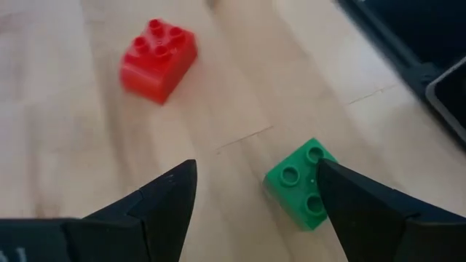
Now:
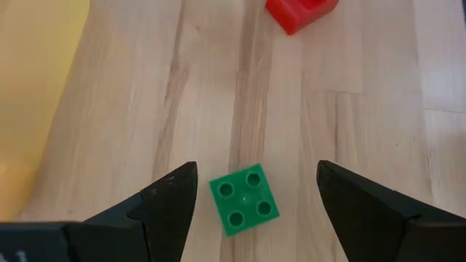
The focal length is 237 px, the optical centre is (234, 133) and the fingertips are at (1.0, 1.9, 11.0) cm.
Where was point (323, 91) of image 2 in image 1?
[225, 147]
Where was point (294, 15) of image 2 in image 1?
[152, 80]
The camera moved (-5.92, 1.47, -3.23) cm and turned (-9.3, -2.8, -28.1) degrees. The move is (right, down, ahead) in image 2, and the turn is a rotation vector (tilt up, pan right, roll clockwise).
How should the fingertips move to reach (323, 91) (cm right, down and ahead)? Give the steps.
Match in image 1: (225, 147)
Lens distortion: small
Without the rotation = (225, 147) rotated by (9.3, 2.8, 28.1) degrees = (240, 107)
Parallax in x = 240 - 323 = -83 px
Pixels from centre = 240 - 234 = 6 px
Depth = (focal length · move right - pixels from centre · move ahead) / parallax = (237 · (-5.92) - 6 · (-3.23)) / (-83) = (-1403.04 - (-19.38)) / (-83) = -1383.66 / (-83) = 16.7 cm
Right of the camera = (x - centre x) · depth / focal length = (323 - 234) · 16.7 / 237 = 6.3 cm
Down from the camera = (y - centre y) · depth / focal length = (91 - 133) · 16.7 / 237 = -3.0 cm
Offset = (right, down, depth) - fingertips = (6.3, -3.0, 16.7) - (1.0, 1.9, 11.0) = (5.3, -4.9, 5.7) cm
Between the fingers? no
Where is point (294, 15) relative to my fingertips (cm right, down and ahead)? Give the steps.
Match in image 1: (152, 80)
Lens distortion: small
Without the rotation = (152, 80) rotated by (9.3, 2.8, 28.1) degrees = (205, 8)
Parallax in x = 205 - 294 = -89 px
Pixels from centre = 205 - 234 = -29 px
Depth = (focal length · move right - pixels from centre · move ahead) / parallax = (237 · (-5.92) - (-29) · (-3.23)) / (-89) = (-1403.04 - 93.67) / (-89) = -1496.71 / (-89) = 16.8 cm
Right of the camera = (x - centre x) · depth / focal length = (294 - 234) · 16.8 / 237 = 4.3 cm
Down from the camera = (y - centre y) · depth / focal length = (15 - 133) · 16.8 / 237 = -8.4 cm
Offset = (right, down, depth) - fingertips = (4.3, -8.4, 16.8) - (1.0, 1.9, 11.0) = (3.3, -10.3, 5.8) cm
Between the fingers? no
